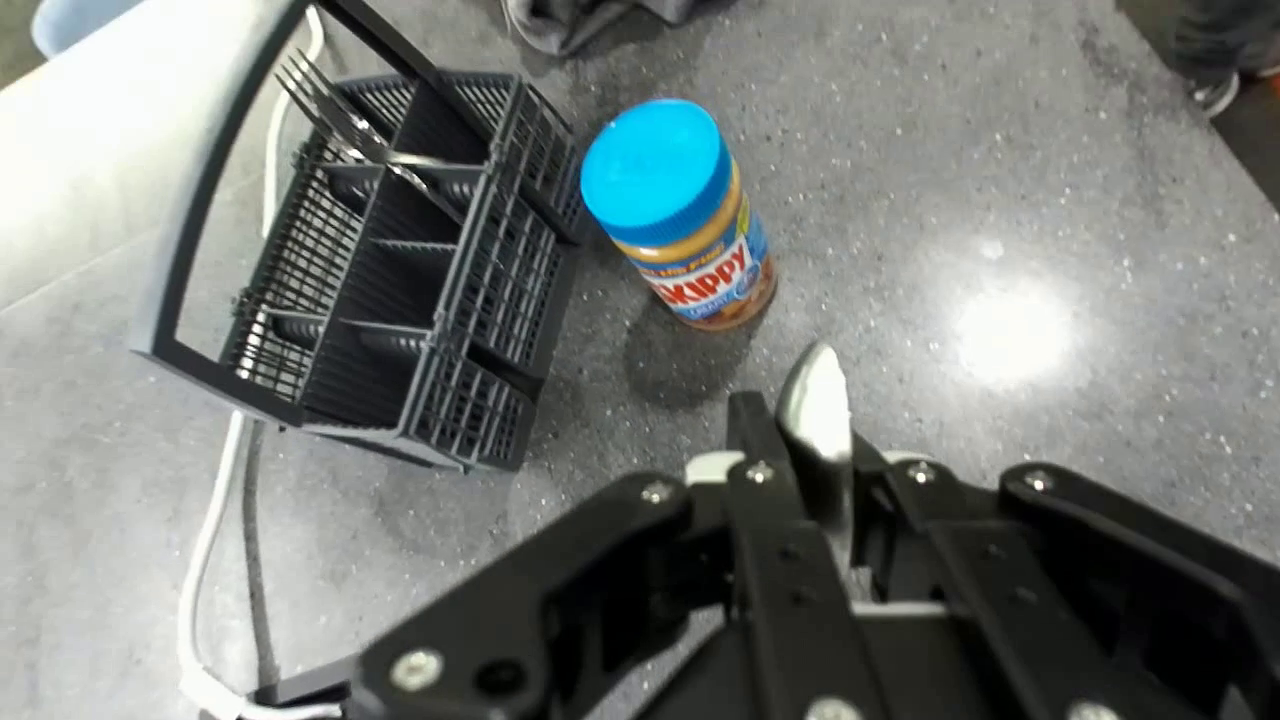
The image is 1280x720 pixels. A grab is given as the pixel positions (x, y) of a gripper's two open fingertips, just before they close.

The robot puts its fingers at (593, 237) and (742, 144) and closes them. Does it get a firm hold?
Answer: Yes

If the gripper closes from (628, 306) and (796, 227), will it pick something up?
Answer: No

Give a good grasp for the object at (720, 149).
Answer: [[593, 246], [747, 144]]

